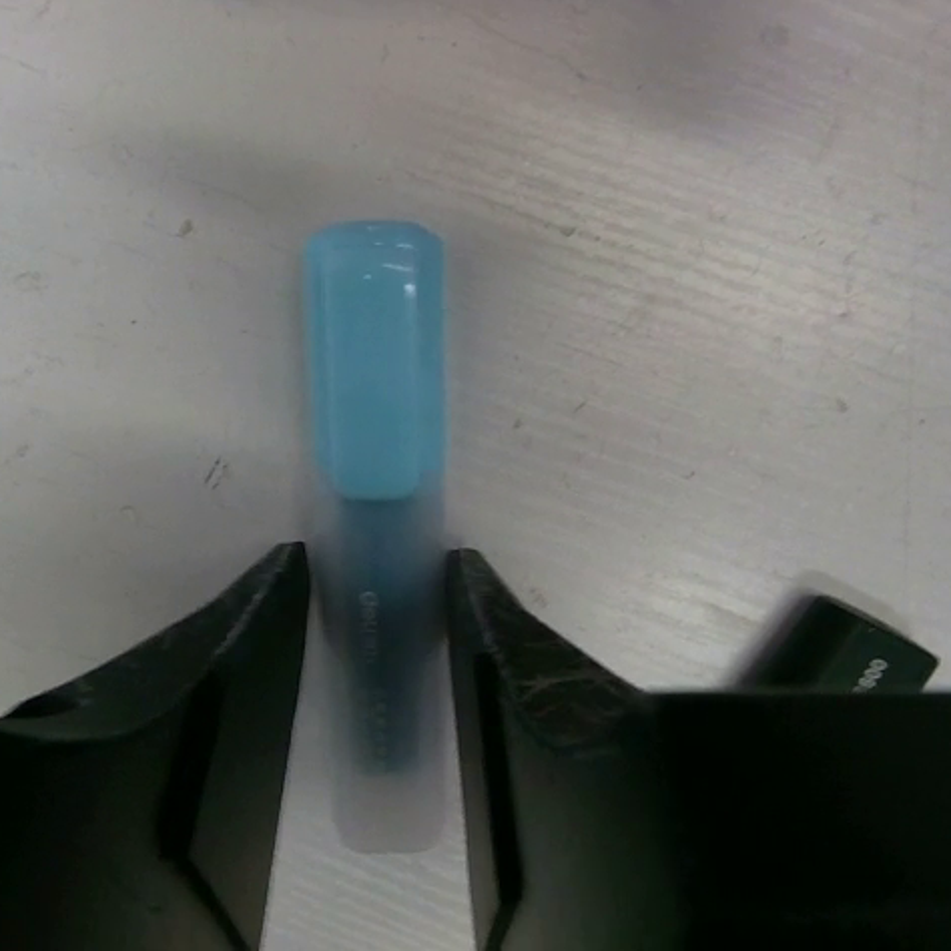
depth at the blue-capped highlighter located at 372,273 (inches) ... 5
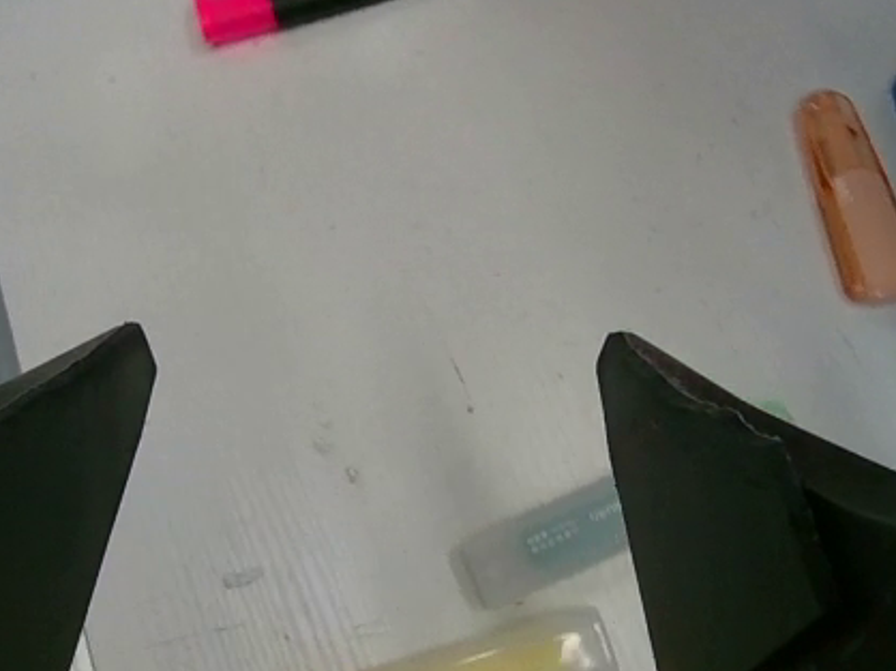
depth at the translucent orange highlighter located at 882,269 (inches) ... 12
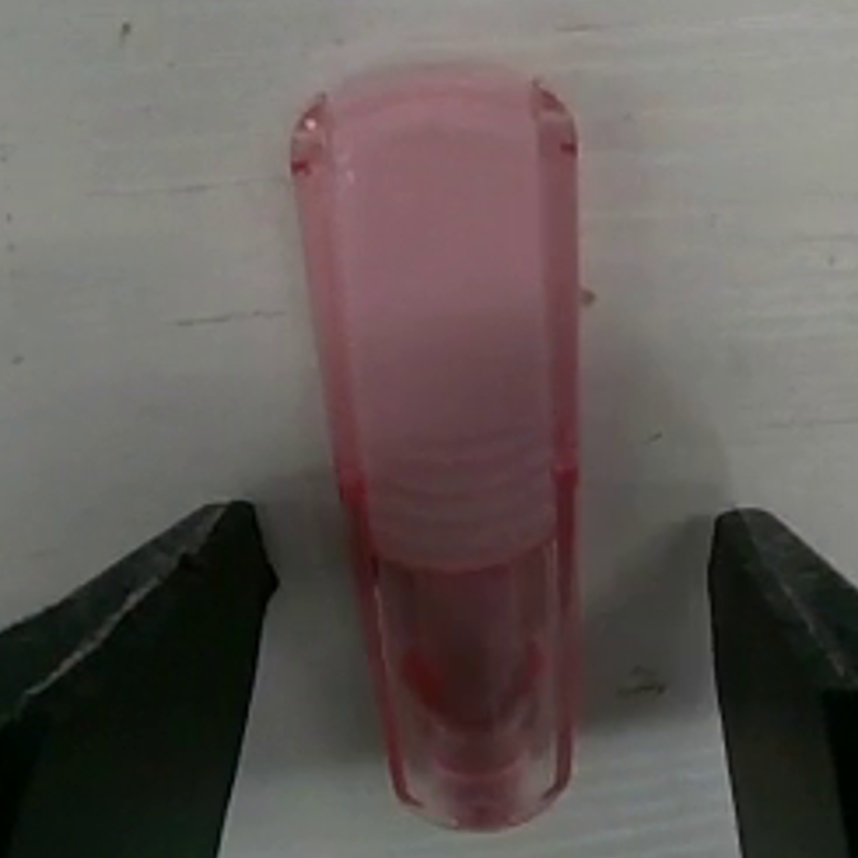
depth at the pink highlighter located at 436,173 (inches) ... 5
